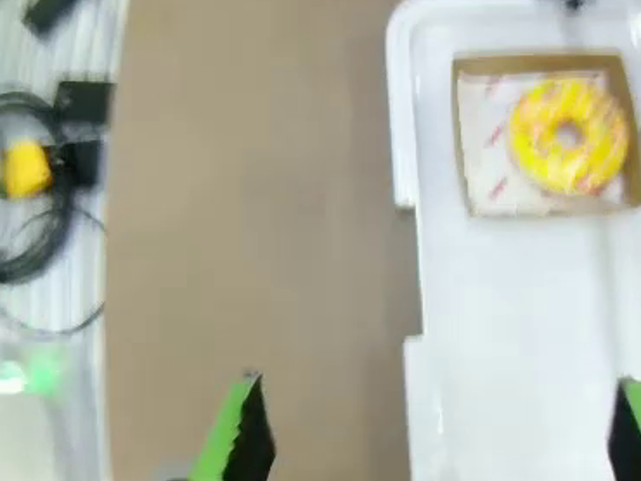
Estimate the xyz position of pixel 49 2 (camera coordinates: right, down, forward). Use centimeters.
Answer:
(-36.6, -30.5, 73.7)

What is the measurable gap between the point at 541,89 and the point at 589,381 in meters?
0.231

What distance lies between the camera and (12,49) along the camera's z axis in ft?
2.462

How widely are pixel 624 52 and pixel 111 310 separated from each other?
0.488m

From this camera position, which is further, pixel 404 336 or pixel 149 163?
pixel 149 163

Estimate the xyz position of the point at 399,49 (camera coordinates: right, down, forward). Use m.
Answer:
(0.061, -0.154, 0.488)

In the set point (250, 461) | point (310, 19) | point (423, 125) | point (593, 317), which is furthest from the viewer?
point (310, 19)

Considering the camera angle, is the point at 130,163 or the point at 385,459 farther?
the point at 130,163

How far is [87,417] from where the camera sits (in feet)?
2.156

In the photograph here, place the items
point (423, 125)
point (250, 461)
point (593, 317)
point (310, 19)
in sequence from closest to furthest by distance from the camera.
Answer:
point (250, 461), point (593, 317), point (423, 125), point (310, 19)

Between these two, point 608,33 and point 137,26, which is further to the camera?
point 137,26

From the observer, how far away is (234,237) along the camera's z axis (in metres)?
0.512

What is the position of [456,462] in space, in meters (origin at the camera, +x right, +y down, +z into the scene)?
(0.099, 0.169, 0.447)

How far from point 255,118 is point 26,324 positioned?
38.9 cm

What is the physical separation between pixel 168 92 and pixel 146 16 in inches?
3.46

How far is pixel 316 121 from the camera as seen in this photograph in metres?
0.518

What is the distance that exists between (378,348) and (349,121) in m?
0.186

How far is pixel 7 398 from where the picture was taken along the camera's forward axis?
60.5 cm

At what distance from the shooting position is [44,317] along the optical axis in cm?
68.4

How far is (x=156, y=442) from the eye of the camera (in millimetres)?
494

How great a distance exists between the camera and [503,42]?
48.7cm

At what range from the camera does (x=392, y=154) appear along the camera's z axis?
0.474 meters

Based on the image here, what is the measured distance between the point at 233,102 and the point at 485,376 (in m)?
0.308
